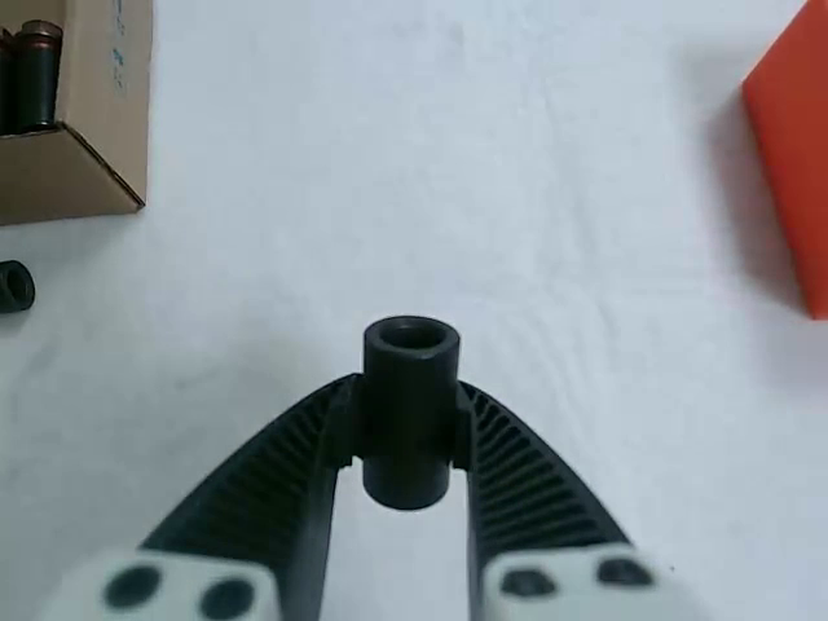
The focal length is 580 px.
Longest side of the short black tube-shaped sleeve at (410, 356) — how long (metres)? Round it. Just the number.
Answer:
0.04
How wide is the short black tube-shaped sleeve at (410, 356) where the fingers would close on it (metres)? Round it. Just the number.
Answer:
0.02
